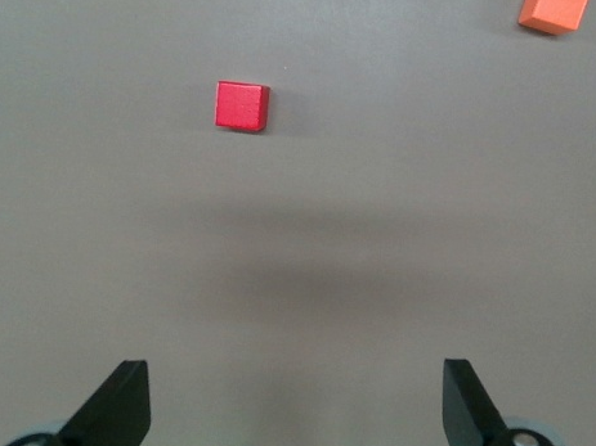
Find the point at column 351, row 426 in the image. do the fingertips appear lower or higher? Higher
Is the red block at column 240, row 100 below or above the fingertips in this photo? Above
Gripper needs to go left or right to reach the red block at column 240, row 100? Left
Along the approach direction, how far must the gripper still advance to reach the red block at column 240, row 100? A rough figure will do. Around 0.39 m
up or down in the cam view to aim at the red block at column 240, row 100 Up
